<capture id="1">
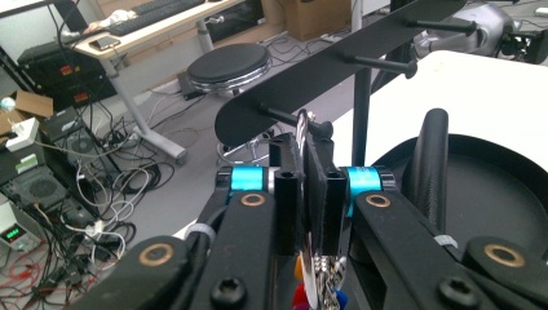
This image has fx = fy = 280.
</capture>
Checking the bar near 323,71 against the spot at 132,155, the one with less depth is the bar near 323,71.
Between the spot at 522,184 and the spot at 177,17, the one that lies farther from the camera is the spot at 177,17.
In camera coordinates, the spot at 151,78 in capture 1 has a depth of 155.4 centimetres.
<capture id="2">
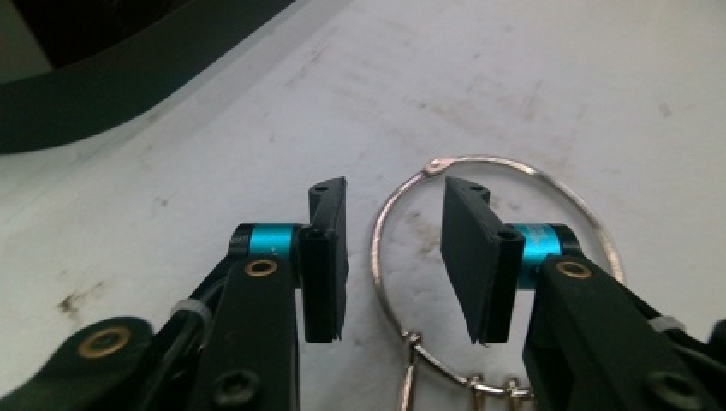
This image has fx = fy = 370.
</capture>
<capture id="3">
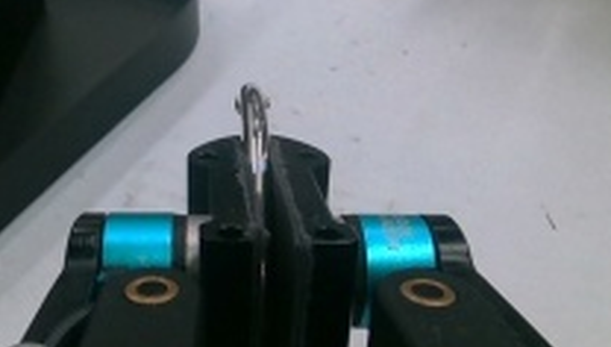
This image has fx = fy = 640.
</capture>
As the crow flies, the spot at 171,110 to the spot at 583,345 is 19.5 centimetres.
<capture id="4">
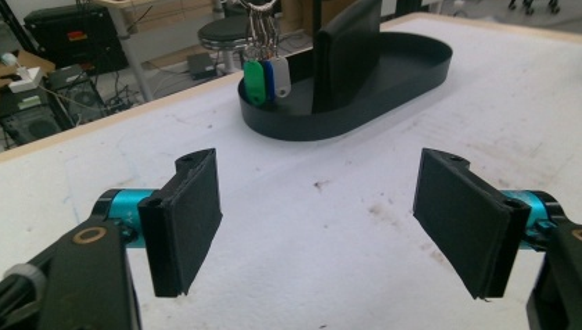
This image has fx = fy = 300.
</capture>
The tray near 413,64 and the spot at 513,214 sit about 41.5 centimetres from each other.
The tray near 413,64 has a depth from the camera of 43.0 centimetres.
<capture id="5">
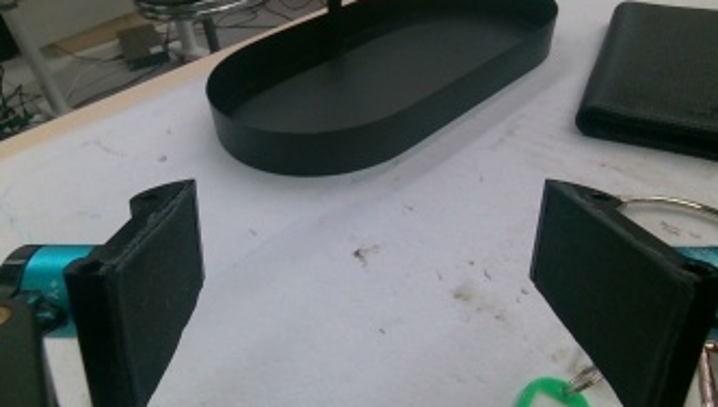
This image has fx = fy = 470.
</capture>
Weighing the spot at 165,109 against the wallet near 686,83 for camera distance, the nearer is the wallet near 686,83.
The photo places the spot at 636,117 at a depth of 27.2 centimetres.
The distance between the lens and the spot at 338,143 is 25.9 centimetres.
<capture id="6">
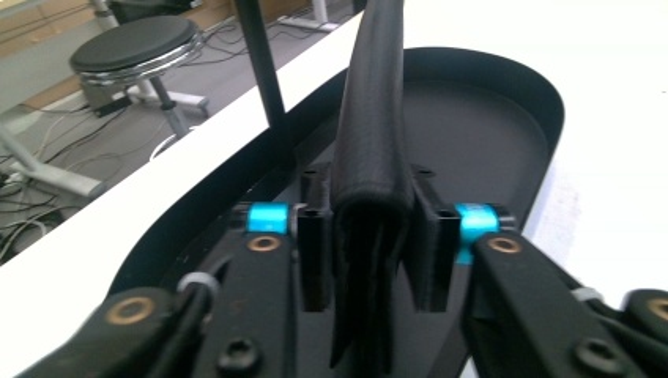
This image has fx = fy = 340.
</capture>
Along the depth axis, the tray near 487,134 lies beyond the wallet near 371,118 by 13.3 centimetres.
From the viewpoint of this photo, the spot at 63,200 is 123.9 centimetres away.
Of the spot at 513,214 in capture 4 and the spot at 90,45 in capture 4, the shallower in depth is the spot at 513,214 in capture 4.
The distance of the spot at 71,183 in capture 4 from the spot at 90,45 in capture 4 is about 248.2 centimetres.
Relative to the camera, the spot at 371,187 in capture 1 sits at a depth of 8.5 centimetres.
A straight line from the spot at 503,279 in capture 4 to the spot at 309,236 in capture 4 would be 14.4 centimetres long.
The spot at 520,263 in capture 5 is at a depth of 21.6 centimetres.
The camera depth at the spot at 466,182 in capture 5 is 26.1 centimetres.
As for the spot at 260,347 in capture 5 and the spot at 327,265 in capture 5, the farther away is the spot at 327,265 in capture 5.
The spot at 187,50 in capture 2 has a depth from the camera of 15.1 centimetres.
